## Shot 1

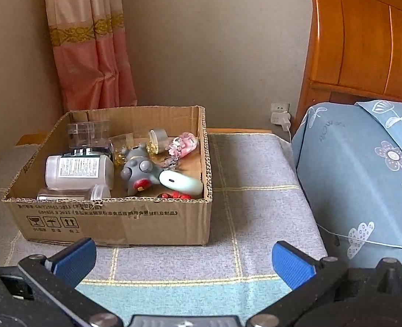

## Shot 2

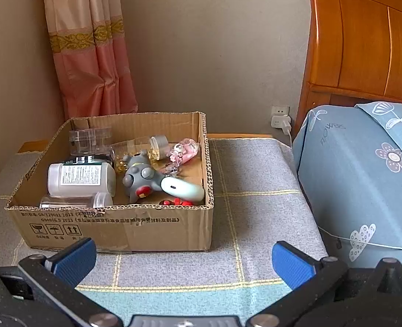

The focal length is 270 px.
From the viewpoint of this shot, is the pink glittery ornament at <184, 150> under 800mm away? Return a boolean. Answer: true
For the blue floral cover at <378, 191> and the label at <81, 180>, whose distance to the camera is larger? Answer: the blue floral cover
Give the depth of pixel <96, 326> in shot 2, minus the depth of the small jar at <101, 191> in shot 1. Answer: -250mm
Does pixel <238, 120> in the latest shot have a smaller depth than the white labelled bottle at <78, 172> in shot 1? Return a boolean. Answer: false
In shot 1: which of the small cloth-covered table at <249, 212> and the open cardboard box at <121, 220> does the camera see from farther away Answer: the small cloth-covered table
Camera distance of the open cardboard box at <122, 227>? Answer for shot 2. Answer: 285mm
